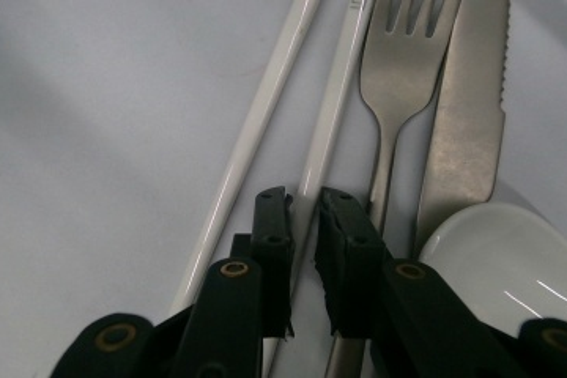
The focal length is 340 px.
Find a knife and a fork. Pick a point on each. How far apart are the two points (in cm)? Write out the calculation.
Knife: pixel (465, 142), depth ≈ 10.3 cm
Fork: pixel (405, 48), depth ≈ 10.2 cm
Difference across the image ≈ 3.4 cm
Depth difference = 10.3 − 10.2 = 0.1 cm
Straight-line distance = √(difference across the image² + depth difference²) = √(3.4² + 0.1²) = 3.4 cm
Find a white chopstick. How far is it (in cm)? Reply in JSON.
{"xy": [213, 229], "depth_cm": 11.3}
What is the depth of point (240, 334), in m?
0.049
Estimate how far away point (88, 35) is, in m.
0.115
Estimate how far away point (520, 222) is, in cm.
9.8
